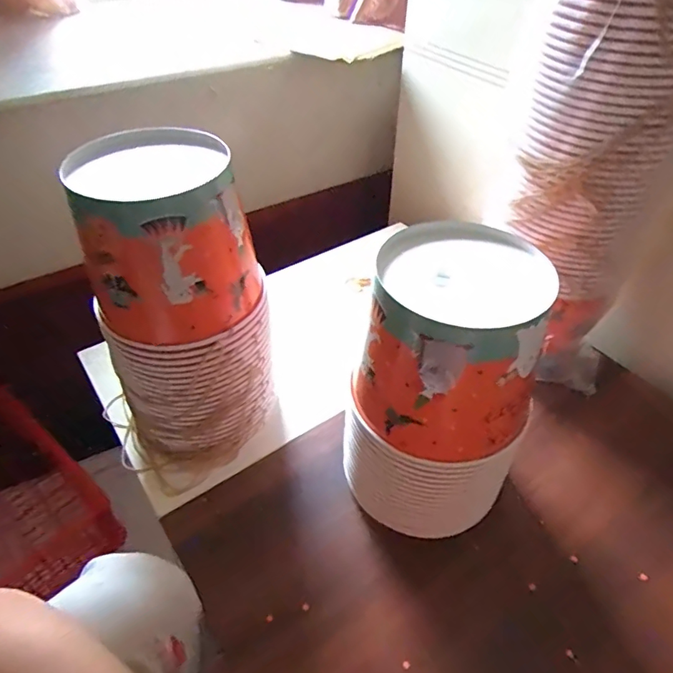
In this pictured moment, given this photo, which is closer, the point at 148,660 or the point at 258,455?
the point at 148,660

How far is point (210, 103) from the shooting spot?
2.634ft

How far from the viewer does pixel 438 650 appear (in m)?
0.412

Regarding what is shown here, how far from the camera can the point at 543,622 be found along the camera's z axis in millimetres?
426

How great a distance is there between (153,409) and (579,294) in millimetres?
462

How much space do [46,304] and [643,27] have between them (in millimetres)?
868

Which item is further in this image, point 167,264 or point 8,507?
point 8,507

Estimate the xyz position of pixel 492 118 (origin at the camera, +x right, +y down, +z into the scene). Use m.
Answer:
(0.317, -0.444, 1.007)

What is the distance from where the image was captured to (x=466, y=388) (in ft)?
1.158

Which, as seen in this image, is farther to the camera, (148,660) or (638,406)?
(638,406)

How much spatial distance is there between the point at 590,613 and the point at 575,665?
0.154 ft

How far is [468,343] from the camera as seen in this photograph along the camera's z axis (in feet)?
1.055

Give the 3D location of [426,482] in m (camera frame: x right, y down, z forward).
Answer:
(0.086, 0.141, 0.477)

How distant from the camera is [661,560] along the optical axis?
470mm

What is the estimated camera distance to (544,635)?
420 millimetres

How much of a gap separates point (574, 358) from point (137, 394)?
500mm

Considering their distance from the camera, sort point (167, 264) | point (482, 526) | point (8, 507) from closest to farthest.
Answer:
1. point (167, 264)
2. point (482, 526)
3. point (8, 507)

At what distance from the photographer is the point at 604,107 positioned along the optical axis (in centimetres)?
41.9

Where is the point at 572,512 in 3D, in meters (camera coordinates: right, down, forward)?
(0.238, 0.177, 0.499)

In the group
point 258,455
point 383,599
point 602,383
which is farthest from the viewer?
point 602,383

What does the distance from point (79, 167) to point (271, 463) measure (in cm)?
33.9

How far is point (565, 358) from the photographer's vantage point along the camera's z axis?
59.4 cm

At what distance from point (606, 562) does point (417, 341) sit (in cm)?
31.5
